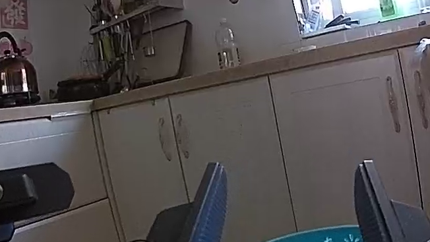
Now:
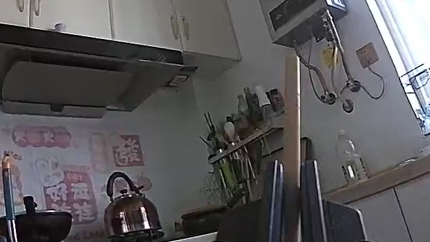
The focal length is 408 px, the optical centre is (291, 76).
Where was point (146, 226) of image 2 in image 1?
[24, 88]
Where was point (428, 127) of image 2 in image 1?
[306, 31]
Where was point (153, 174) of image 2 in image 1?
[35, 38]
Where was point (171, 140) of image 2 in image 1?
[57, 6]
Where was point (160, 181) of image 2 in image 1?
[41, 45]
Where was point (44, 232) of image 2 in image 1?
out of view
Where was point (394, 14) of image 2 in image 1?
out of view
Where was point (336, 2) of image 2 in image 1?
out of view
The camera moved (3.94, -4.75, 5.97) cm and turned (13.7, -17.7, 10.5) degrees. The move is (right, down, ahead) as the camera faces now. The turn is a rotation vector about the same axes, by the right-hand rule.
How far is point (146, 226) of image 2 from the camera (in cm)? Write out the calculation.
Same point in image 1: (24, 88)
Lens distortion: too large to triangulate
Depth: about 146.3 cm
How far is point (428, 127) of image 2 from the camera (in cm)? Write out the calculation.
Same point in image 1: (306, 31)
Lens distortion: too large to triangulate
Depth: about 154.7 cm
